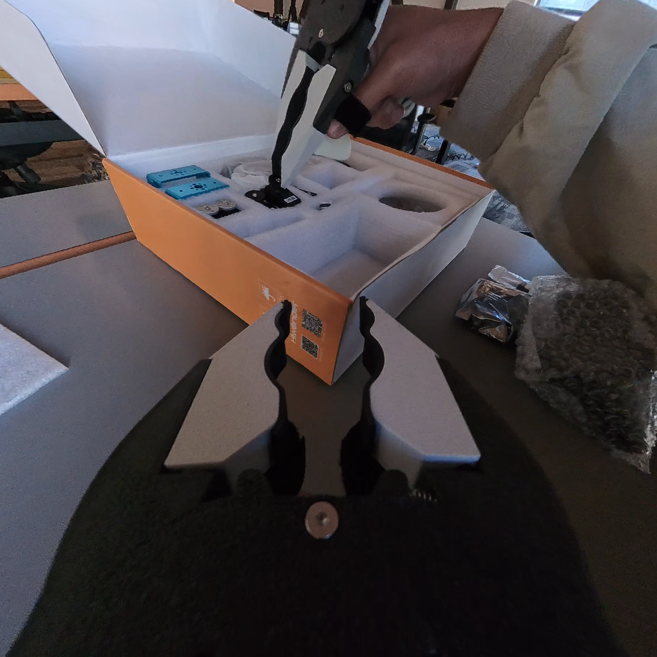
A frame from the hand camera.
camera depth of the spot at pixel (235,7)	44.5 centimetres.
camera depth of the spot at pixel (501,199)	278.1 centimetres.
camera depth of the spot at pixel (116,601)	4.1 centimetres.
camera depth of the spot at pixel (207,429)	7.0 centimetres.
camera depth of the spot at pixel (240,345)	9.9 centimetres.
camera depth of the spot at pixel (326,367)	20.5 centimetres.
